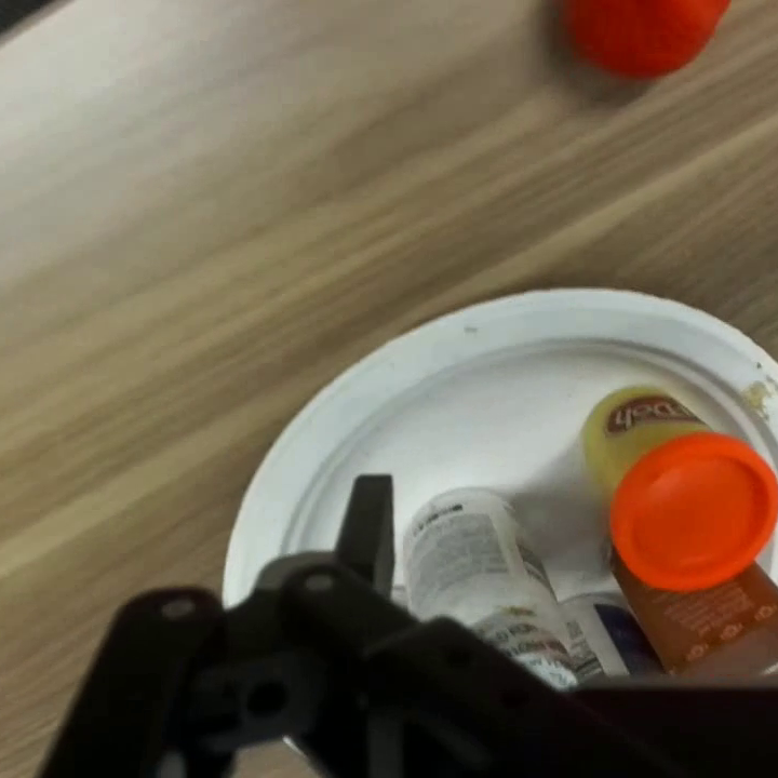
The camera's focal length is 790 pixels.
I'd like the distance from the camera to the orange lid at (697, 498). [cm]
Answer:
Close to 23.2 cm.
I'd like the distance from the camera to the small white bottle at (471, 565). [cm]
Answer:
Close to 24.1 cm.
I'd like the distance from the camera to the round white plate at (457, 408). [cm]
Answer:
Close to 26.4 cm.
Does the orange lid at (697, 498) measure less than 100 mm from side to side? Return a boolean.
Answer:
True
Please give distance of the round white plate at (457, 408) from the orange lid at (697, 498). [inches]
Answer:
Around 3.2 in, point to point.
